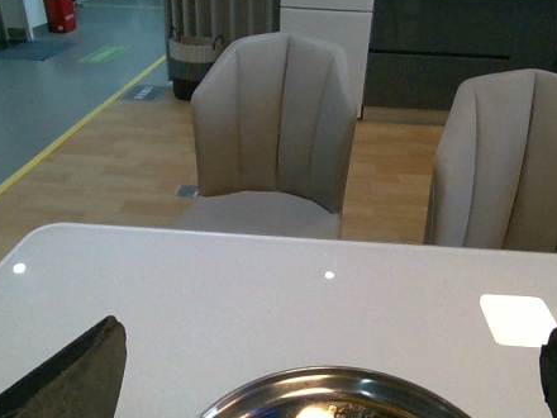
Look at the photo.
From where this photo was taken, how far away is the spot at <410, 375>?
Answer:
roughly 55.0 centimeters
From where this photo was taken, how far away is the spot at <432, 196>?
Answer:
roughly 115.1 centimeters
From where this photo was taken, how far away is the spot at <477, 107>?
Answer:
roughly 114.7 centimeters
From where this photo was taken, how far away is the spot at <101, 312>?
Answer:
roughly 64.8 centimeters
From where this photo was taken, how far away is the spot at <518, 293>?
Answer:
roughly 68.5 centimeters
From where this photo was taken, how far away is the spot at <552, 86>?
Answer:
roughly 114.0 centimeters
